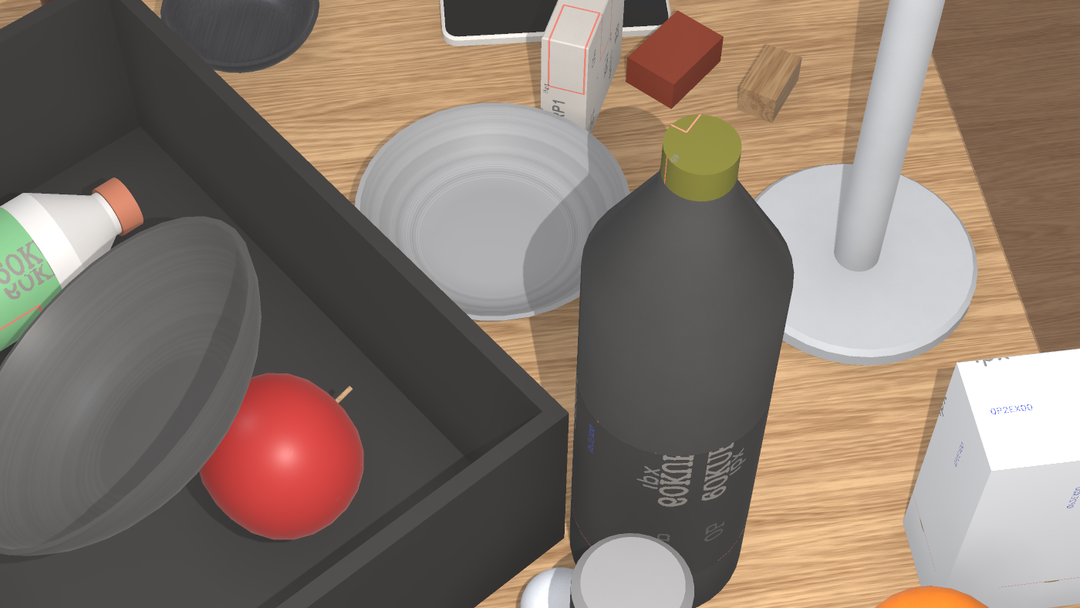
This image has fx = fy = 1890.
### What's the overall length of the block seen at 674,59? Measure in mm. Answer in JSON.
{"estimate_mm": 56}

### Not the length, the width: how wide is the block seen at 674,59? Measure in mm. Answer in JSON.
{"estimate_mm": 40}

### Distance of the bowl seen at 241,30 relative to the box seen at 580,58? Measure in mm. Answer in JSON.
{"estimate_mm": 239}

